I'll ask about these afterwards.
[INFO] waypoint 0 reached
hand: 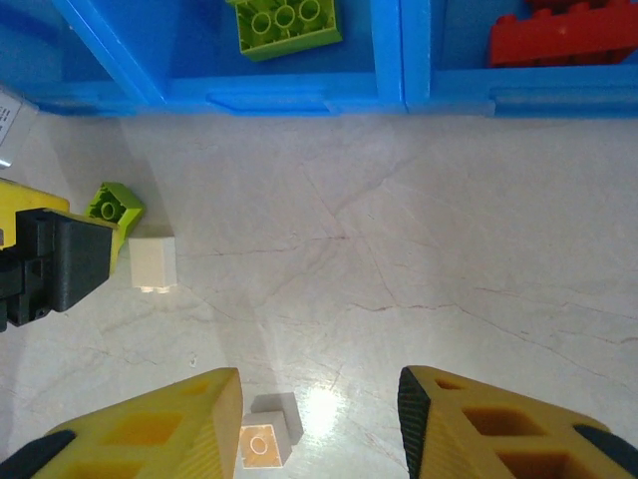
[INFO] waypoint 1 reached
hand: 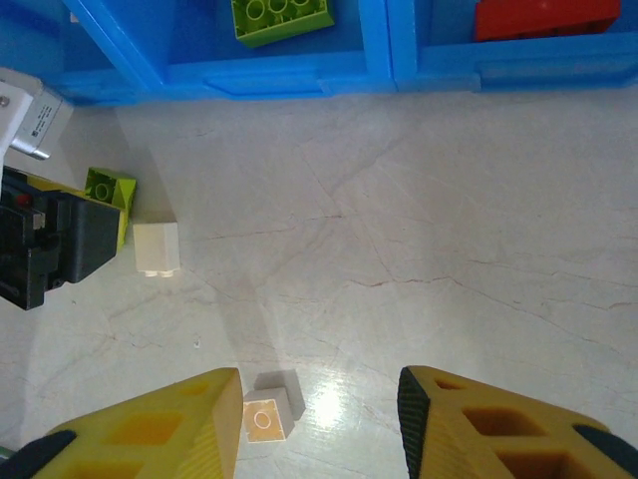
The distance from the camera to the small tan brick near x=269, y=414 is 28.1 centimetres.
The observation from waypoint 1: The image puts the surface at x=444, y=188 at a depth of 24.9 centimetres.
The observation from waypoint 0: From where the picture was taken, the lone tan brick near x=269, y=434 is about 27.0 centimetres away.
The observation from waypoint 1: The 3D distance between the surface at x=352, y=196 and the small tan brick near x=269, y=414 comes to 16.6 centimetres.
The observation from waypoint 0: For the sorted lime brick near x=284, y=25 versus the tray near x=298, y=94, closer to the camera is the tray.
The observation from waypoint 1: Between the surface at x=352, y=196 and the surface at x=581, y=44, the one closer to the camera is the surface at x=581, y=44.
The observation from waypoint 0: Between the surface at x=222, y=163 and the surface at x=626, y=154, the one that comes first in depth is the surface at x=626, y=154.
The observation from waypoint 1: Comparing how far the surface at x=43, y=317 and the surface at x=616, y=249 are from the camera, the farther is the surface at x=43, y=317.
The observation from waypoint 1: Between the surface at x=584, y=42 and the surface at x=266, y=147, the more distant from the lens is the surface at x=266, y=147.
